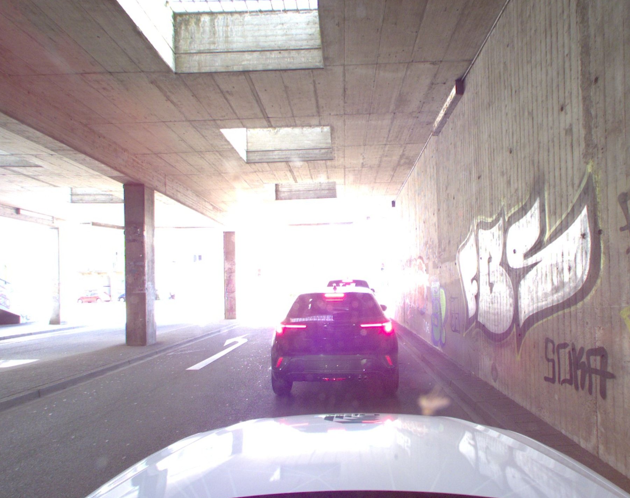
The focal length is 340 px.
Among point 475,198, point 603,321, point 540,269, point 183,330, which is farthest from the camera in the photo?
point 183,330

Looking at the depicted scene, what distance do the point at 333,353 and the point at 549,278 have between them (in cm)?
265

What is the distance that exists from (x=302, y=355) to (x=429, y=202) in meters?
5.23

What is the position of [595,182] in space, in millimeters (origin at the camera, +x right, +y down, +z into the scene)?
(2281, -533, 2600)

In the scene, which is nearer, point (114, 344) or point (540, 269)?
point (540, 269)

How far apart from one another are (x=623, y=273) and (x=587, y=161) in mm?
988

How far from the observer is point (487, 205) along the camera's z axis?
4.72 meters

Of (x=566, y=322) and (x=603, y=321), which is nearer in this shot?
(x=603, y=321)

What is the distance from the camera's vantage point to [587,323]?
2609 millimetres

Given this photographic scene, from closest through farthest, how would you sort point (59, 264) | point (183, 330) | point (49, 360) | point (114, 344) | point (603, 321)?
1. point (603, 321)
2. point (49, 360)
3. point (114, 344)
4. point (183, 330)
5. point (59, 264)

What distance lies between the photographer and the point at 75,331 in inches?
571

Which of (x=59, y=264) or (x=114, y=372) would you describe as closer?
(x=114, y=372)

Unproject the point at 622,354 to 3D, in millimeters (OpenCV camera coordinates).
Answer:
(2286, 764, 2229)

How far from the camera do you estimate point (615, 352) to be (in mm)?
2291

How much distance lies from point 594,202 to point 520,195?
125 centimetres

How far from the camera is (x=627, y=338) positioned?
2.20 meters

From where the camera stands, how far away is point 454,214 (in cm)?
617

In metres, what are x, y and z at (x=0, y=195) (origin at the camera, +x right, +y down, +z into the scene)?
(-10.73, -1.71, 13.11)

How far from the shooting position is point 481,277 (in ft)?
15.9

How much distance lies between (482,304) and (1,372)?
8552 millimetres

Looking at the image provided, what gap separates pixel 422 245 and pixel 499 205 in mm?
4475

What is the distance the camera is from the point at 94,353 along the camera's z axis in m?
7.79

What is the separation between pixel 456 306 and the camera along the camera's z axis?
598 centimetres
